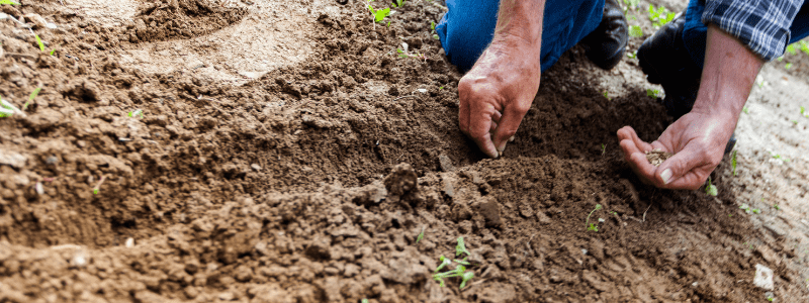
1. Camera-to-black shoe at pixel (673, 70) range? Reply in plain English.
Around 34.5 inches.
